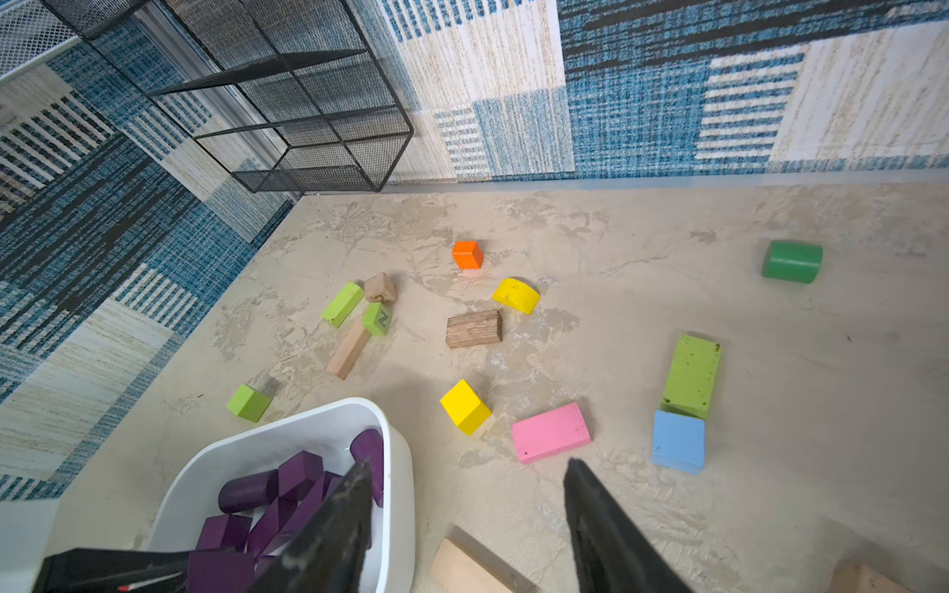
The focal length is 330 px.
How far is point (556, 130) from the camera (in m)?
0.45
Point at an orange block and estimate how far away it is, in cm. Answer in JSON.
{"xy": [466, 252], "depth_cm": 41.1}
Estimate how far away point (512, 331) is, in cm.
36.2
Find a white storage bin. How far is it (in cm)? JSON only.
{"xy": [321, 431], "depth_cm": 33.9}
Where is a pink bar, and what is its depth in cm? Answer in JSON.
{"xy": [551, 433], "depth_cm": 27.8}
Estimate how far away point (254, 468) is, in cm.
36.4
